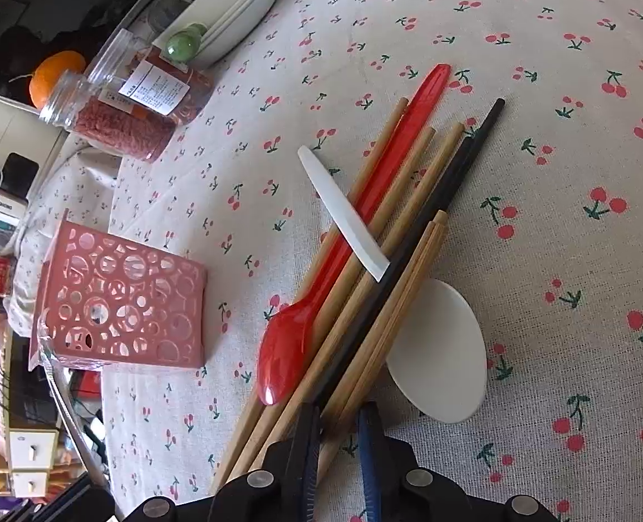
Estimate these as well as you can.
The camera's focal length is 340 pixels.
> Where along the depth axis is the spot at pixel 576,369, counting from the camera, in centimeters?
Approximately 8.3cm.
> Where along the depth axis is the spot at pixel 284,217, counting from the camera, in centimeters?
Approximately 18.3cm.
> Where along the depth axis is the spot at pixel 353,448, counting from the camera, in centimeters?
Approximately 12.0cm.
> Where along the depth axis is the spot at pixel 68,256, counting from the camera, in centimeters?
Approximately 13.8cm.
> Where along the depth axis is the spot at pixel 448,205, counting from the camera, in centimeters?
Approximately 12.7cm.
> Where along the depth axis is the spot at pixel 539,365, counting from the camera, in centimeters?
Approximately 9.1cm.
